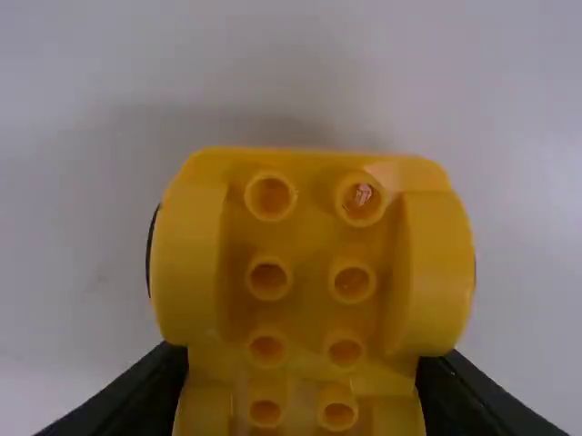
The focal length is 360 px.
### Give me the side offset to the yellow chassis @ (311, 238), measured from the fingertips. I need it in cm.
Right by 0.2 cm.

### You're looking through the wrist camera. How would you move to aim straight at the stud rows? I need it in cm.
Left by 0.6 cm / up by 3.3 cm.

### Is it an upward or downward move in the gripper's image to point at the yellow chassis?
Up.

